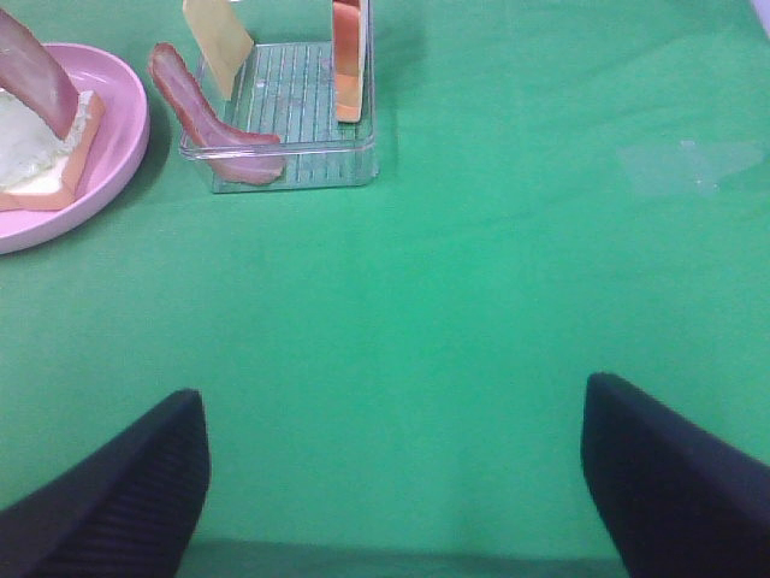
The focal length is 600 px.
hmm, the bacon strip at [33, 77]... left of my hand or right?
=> Left
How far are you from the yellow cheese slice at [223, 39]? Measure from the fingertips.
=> 43.3 centimetres
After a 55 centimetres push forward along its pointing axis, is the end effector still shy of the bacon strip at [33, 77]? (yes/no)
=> No
